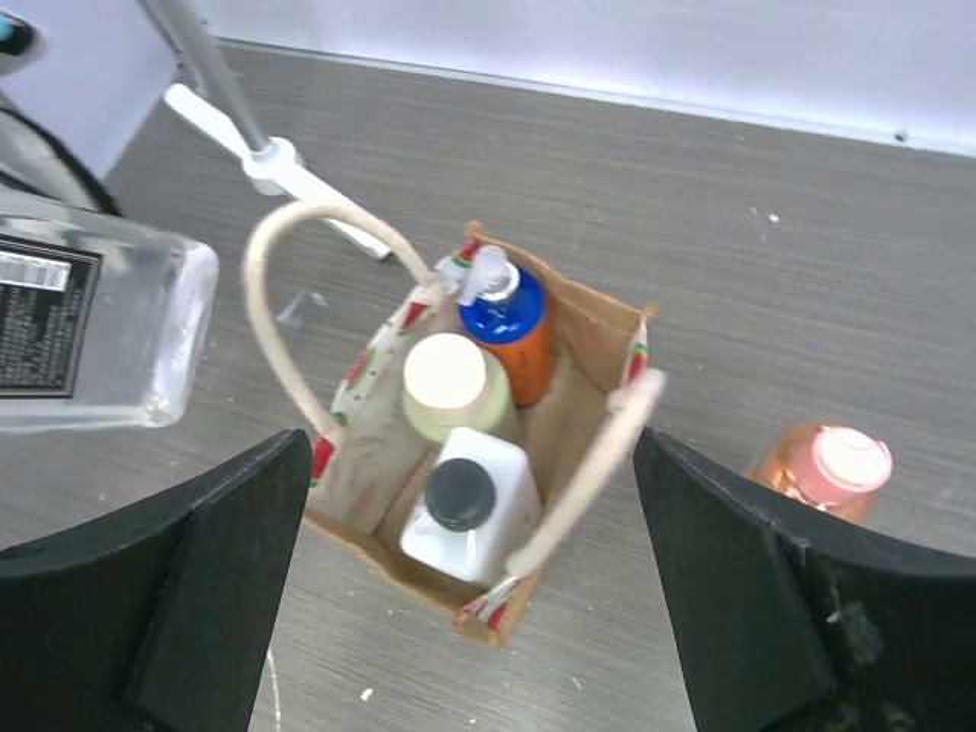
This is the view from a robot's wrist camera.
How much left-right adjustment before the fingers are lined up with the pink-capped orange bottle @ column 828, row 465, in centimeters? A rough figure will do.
Best guess: 15 cm to the right.
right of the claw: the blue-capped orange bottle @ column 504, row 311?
Yes.
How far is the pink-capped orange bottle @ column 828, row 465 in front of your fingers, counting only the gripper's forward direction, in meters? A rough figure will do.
That'd be 0.05 m.
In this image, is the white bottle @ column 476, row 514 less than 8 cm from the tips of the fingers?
No.
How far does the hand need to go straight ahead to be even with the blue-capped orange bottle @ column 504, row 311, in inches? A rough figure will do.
It's 7 in.
